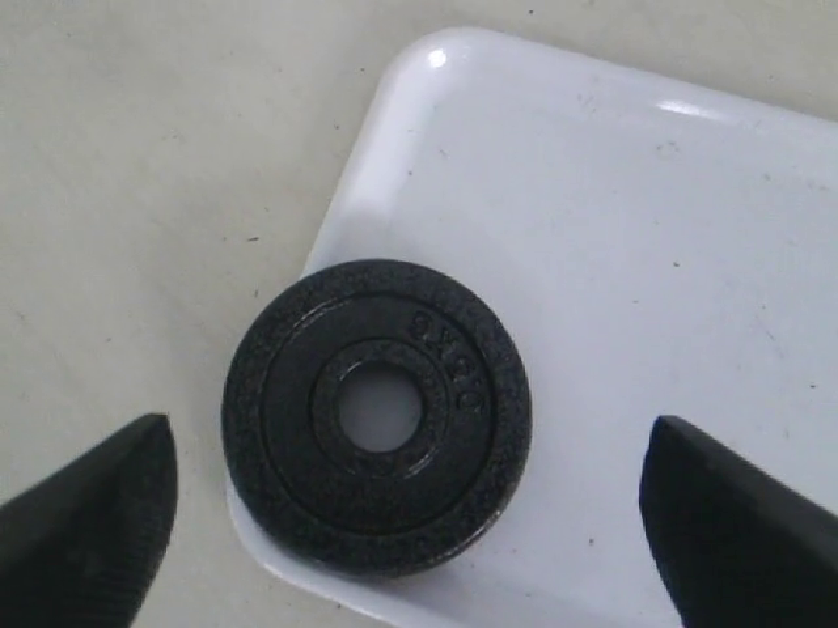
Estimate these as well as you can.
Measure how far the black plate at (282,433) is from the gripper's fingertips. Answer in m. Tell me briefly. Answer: Estimated at 0.078 metres.
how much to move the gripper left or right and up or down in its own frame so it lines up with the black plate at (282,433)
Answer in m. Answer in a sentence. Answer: It's 0.038 metres to the left and 0.033 metres down.
